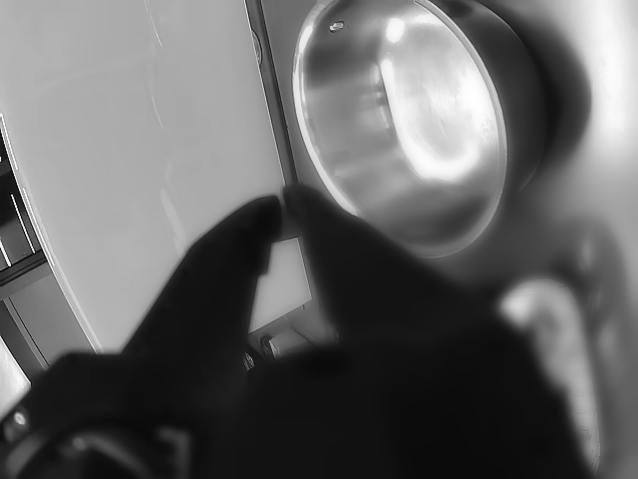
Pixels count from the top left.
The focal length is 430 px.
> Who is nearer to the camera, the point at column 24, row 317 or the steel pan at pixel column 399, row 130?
The steel pan at pixel column 399, row 130
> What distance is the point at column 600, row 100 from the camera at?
23.3 cm
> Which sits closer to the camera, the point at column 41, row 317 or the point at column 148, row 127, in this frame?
The point at column 148, row 127
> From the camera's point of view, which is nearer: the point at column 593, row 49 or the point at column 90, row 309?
The point at column 593, row 49
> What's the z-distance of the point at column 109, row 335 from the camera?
54.8 cm
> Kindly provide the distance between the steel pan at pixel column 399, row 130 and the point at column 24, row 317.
330.6 cm
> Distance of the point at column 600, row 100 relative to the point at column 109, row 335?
63.2 cm
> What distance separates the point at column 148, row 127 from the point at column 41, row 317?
301.3 cm
